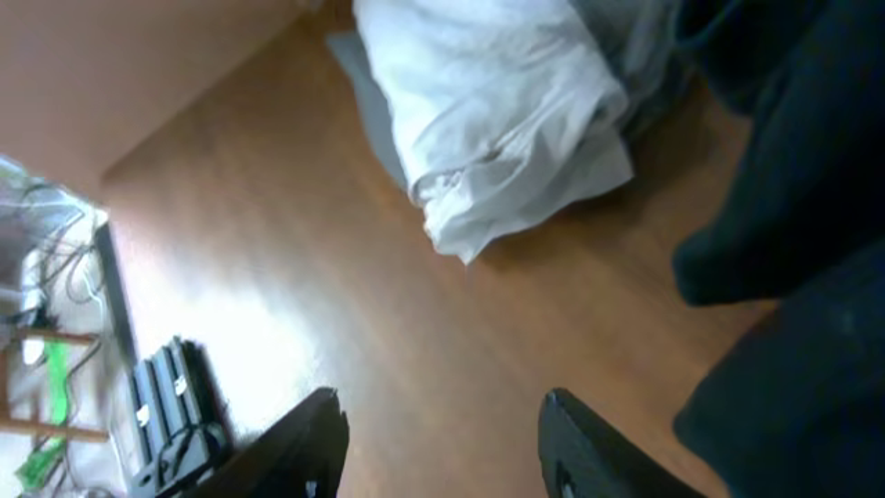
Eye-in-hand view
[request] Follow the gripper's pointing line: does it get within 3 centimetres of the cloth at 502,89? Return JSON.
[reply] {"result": false}
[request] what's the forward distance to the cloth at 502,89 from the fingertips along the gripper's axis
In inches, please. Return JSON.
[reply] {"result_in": 10.6}
